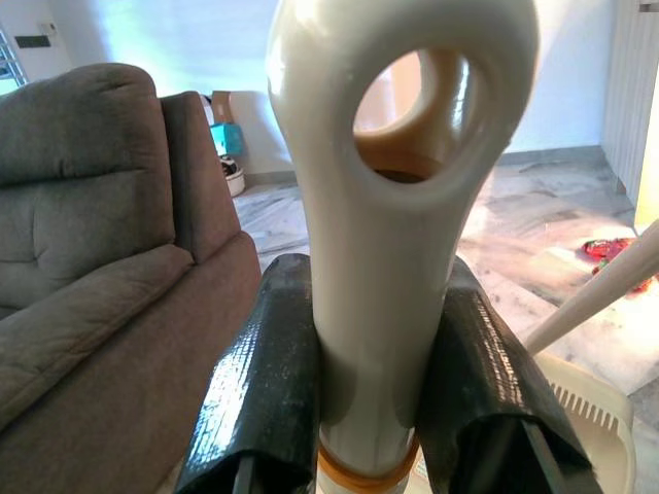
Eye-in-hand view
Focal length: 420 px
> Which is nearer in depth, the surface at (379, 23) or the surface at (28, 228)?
surface at (379, 23)
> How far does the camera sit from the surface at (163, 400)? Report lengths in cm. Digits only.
86.9
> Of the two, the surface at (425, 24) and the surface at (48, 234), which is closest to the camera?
surface at (425, 24)
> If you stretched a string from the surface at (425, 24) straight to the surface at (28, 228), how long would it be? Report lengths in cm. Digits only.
113.9
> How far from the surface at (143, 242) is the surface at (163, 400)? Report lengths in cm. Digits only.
33.3
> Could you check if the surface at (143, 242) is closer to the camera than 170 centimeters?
yep
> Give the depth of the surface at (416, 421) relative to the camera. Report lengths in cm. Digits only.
7.5
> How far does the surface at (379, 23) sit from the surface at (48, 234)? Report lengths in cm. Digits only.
106.2
